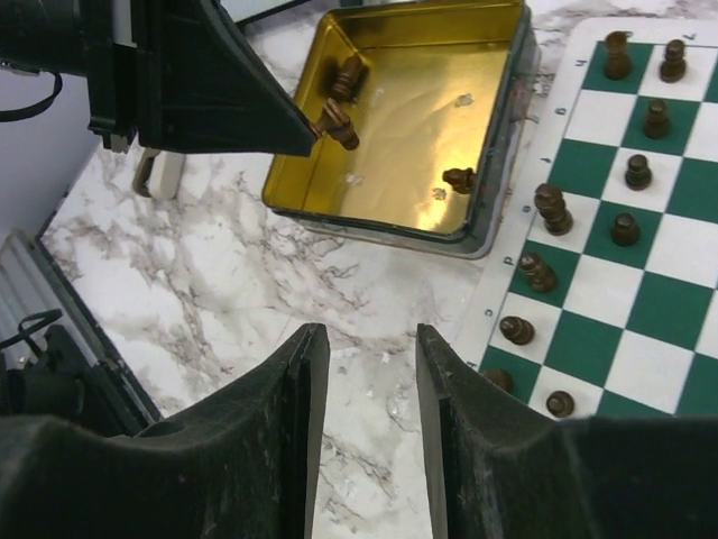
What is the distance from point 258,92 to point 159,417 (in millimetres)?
330

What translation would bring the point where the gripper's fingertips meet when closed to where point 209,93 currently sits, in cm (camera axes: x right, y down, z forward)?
(-7.6, -10.5, 9.2)

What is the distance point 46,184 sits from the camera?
656 mm

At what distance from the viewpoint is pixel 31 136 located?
24.24 inches

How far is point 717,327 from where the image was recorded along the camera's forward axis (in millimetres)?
253

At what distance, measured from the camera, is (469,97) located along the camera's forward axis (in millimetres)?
367

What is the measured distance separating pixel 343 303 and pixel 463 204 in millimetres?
119

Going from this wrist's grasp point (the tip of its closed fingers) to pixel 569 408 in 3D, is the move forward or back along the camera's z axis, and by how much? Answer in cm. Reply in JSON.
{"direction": "forward", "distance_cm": 12.9}

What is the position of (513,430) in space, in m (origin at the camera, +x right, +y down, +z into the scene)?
(0.022, 0.023, 0.069)

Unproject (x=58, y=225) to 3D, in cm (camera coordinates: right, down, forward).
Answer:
(-36.8, -5.4, 61.8)

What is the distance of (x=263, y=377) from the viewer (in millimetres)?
100

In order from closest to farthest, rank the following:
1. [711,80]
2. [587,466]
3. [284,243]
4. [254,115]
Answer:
1. [587,466]
2. [254,115]
3. [711,80]
4. [284,243]

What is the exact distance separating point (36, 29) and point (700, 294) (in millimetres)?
346

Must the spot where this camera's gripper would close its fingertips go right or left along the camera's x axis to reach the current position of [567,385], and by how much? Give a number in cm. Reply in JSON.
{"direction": "right", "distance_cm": 12.2}

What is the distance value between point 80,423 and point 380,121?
409 millimetres

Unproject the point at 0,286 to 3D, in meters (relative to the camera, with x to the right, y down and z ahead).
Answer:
(-0.460, 0.023, 0.649)

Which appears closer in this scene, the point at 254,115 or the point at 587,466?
the point at 587,466

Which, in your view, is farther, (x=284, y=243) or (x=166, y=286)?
(x=166, y=286)

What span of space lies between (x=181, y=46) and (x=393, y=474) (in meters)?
0.281

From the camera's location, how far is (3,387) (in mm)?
428

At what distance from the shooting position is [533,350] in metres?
0.300

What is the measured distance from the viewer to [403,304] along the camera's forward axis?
355 mm

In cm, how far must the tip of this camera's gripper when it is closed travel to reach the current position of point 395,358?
20.5

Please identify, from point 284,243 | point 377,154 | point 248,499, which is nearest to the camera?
point 248,499

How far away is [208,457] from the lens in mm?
52

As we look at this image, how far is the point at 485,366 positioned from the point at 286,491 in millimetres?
246

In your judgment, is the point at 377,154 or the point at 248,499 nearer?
the point at 248,499
